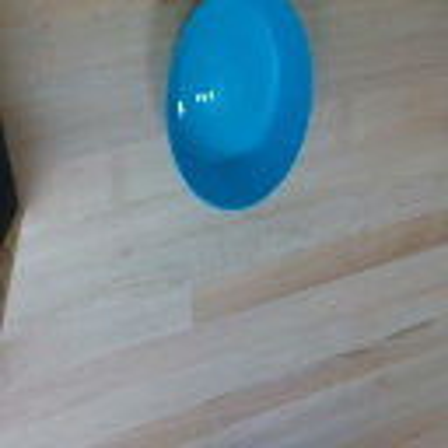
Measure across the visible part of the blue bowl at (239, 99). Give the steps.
Real span ~ 11.1 cm
Edge pixels: (166, 105), (309, 105)
Span in pixels = 309 - 166 = 143 px
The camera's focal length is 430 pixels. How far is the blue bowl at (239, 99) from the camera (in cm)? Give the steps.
Distance = focal length * real span / span in pixels = 430 * 11.1 / 143 = 33.4 cm
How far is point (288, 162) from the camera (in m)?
0.338
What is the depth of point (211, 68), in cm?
32.6
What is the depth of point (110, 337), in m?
0.371
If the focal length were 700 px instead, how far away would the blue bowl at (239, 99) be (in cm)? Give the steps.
Distance = focal length * real span / span in pixels = 700 * 11.1 / 143 = 54.3 cm
